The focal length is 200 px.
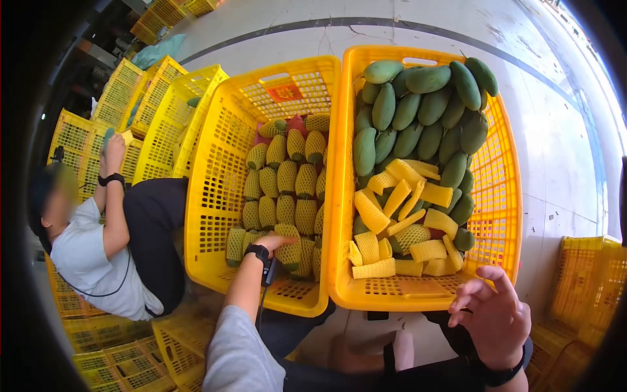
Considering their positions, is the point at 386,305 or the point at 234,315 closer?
the point at 234,315

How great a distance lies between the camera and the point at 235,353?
173mm

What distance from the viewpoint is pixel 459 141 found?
44.8 centimetres

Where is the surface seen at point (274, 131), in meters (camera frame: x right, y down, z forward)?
(-0.196, -0.251, 0.673)

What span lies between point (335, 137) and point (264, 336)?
1.405ft

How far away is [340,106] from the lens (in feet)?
1.249

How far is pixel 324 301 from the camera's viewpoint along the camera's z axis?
0.340 meters

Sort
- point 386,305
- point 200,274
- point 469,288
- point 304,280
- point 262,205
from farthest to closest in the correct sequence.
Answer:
1. point 262,205
2. point 304,280
3. point 200,274
4. point 386,305
5. point 469,288

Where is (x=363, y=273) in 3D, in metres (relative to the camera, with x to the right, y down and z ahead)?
(0.083, 0.176, 0.466)

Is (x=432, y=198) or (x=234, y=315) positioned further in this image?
(x=432, y=198)

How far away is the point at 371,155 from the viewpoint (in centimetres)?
50.3

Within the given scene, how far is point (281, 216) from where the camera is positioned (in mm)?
640

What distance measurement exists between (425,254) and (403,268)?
84 millimetres

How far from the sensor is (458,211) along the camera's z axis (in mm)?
511

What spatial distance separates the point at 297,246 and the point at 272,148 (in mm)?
359

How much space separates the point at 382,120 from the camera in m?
0.470

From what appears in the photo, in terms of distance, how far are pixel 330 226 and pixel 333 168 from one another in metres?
0.107

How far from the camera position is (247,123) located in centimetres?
67.9

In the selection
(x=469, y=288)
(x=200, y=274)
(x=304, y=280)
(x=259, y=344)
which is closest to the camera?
(x=469, y=288)

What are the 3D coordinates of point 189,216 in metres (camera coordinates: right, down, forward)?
(-0.377, 0.040, 0.448)

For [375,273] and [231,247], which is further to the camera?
[231,247]

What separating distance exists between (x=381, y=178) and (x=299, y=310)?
14.48 inches

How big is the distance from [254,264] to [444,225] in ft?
1.598
